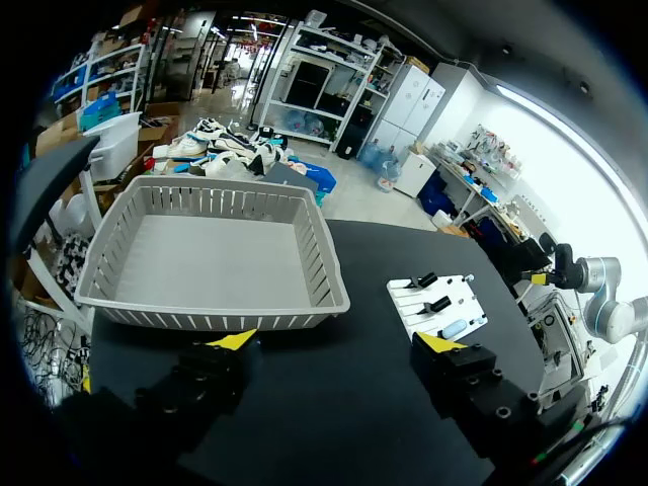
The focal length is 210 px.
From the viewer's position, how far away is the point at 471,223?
2.594 m

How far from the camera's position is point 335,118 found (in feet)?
8.697

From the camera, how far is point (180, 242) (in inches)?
11.11

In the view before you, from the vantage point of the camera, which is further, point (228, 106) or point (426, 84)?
point (228, 106)

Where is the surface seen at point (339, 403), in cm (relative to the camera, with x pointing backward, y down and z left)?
(-22.4, 18.9, -0.1)

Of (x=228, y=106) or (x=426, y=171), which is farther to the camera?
(x=228, y=106)

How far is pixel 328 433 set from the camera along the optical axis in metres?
0.190

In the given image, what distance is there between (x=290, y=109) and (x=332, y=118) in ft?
2.144

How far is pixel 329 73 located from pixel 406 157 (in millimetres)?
1578

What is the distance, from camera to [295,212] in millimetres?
398

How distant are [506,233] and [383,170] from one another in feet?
6.213

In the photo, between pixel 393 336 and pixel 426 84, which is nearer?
pixel 393 336

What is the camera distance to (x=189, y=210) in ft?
1.024

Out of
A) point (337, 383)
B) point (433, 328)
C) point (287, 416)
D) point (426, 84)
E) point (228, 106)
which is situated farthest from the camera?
point (228, 106)

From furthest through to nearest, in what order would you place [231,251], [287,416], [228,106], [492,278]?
[228,106], [492,278], [231,251], [287,416]

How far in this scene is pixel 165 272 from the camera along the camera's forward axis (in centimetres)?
23.9

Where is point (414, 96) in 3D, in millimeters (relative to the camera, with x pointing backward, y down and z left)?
(-2495, -2456, -1173)

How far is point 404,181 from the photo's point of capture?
281.4 cm

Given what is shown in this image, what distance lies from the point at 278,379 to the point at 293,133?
3155 mm

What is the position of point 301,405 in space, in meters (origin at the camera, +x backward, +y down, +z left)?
(-0.207, 0.180, 0.045)

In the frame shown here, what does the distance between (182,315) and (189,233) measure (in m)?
0.197

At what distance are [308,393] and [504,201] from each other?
3527 millimetres

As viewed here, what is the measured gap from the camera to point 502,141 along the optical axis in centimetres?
232.0
